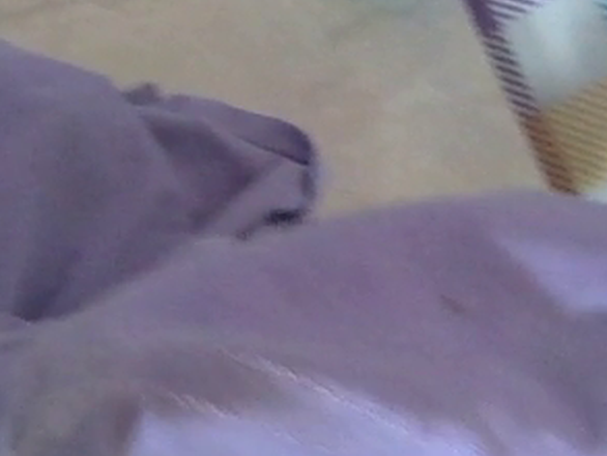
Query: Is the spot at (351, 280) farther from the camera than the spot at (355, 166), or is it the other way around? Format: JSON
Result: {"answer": "spot at (355, 166)"}
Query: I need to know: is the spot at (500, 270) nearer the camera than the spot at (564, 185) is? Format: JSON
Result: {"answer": true}
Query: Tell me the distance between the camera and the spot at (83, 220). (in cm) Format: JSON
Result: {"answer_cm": 34.0}
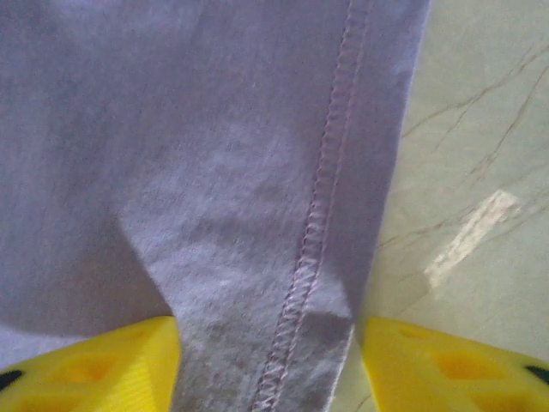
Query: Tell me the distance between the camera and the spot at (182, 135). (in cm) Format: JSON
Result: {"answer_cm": 9.0}
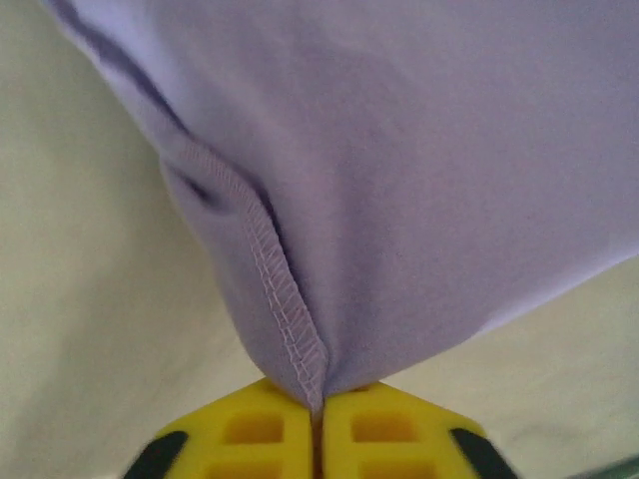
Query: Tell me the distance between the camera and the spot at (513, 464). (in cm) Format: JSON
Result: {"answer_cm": 32.7}
